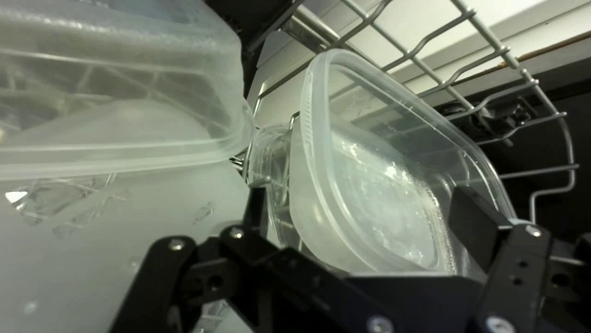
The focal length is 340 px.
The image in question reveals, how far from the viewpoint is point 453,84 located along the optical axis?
33.7 centimetres

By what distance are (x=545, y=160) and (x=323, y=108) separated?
21.9 centimetres

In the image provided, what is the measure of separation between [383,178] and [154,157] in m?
0.185

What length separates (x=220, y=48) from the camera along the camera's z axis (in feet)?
0.552

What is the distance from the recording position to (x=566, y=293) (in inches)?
4.50

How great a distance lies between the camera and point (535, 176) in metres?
0.288

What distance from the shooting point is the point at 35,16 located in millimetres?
123

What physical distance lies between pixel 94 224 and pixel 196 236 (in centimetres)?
4.3

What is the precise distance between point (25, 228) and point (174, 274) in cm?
7.8

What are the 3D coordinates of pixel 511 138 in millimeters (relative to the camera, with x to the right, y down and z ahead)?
(188, -26, 298)

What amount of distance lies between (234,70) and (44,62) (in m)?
0.081

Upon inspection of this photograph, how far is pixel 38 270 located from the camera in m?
0.129

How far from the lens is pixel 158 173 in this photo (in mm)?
157

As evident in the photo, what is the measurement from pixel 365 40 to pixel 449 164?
0.216 m

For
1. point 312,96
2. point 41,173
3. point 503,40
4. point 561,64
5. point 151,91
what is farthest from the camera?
point 503,40

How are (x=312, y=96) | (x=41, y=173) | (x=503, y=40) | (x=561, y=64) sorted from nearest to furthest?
(x=41, y=173) < (x=312, y=96) < (x=561, y=64) < (x=503, y=40)

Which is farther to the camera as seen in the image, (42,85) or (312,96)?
(312,96)

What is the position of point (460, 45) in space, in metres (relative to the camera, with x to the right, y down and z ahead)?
(0.156, -0.118, 0.327)

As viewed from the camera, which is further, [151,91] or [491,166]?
[491,166]

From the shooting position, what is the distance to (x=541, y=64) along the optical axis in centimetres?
27.4

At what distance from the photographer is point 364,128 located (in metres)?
0.285

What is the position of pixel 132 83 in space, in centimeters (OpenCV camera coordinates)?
(-7.1, -3.6, 14.7)

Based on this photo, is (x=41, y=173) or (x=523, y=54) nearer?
(x=41, y=173)
